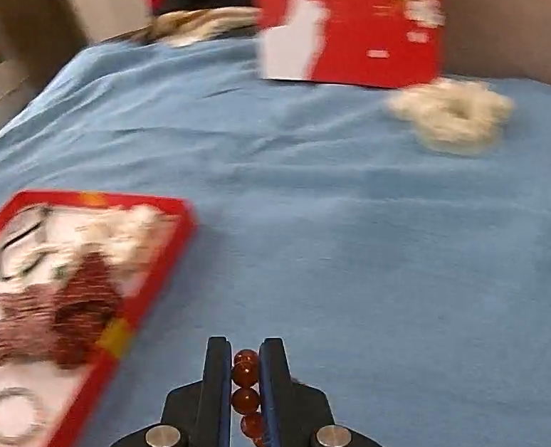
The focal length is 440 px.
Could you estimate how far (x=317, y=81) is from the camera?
1.741ft

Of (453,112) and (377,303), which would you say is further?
(453,112)

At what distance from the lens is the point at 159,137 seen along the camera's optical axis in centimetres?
51.8

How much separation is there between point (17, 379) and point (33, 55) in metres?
1.043

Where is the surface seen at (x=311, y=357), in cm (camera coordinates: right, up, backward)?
(2.4, -8.8, -27.8)

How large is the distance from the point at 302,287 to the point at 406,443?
137 millimetres

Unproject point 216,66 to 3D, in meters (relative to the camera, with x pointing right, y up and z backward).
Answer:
(-0.084, 0.234, -0.618)

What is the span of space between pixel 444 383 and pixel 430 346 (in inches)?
1.10

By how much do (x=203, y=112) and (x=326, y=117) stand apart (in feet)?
0.527

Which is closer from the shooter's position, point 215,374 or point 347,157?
point 215,374

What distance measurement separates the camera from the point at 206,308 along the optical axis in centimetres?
32.4

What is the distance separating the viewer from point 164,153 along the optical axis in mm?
484

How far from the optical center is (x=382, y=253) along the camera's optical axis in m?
0.323

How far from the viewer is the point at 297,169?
0.412 m

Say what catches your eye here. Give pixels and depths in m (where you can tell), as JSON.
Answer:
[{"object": "red bead bracelet", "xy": [246, 397]}, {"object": "blue cloth", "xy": [460, 315], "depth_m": 0.274}]

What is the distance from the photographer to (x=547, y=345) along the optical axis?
9.46 inches

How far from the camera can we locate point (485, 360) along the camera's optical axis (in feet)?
0.813
